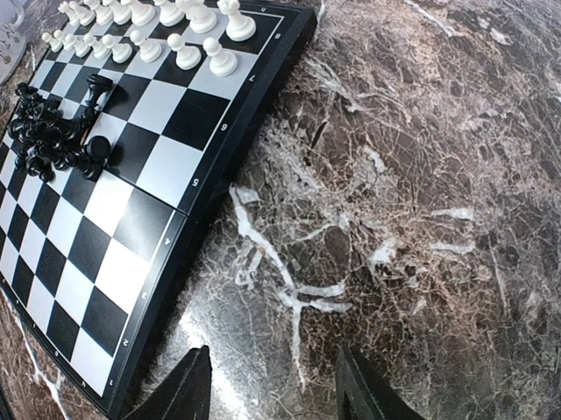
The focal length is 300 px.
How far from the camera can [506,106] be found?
12.8 cm

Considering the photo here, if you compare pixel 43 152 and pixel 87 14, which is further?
pixel 87 14

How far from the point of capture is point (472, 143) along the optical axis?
0.430 feet

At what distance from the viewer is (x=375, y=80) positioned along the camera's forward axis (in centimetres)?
15.0

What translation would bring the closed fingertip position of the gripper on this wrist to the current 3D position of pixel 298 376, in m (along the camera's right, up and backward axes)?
(0.012, -0.030, -0.039)

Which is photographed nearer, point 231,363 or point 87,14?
point 231,363

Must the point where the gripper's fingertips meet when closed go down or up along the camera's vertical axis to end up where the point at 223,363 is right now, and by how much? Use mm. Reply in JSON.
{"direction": "down", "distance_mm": 29}

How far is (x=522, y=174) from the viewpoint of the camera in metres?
0.121

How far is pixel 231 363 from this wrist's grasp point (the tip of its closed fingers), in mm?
60

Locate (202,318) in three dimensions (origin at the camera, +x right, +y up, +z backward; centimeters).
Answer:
(-3.8, -5.8, -15.0)

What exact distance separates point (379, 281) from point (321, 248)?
0.032m

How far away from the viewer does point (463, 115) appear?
0.135 meters

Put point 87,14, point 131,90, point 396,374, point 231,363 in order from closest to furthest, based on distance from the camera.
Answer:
point 396,374 → point 231,363 → point 131,90 → point 87,14

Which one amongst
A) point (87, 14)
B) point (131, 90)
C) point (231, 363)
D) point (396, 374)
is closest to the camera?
point (396, 374)

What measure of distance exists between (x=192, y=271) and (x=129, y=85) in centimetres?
12.9

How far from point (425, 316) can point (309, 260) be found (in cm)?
6.3

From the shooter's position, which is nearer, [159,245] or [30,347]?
[159,245]

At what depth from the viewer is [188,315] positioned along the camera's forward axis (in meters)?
0.152

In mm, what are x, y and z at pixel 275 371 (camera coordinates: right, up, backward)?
(2, -81, -136)

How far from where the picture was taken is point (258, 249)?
0.491 ft

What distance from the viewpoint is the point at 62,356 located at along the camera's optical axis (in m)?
0.151

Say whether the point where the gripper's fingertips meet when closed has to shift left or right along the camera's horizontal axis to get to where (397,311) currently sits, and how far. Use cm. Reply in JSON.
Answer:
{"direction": "right", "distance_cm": 5.8}

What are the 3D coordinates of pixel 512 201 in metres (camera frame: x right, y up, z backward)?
(0.123, 0.005, -0.121)

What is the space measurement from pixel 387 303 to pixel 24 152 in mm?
285

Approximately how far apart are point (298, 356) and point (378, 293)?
1.94 inches

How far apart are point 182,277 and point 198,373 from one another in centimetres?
8.2

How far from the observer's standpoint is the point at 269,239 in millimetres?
149
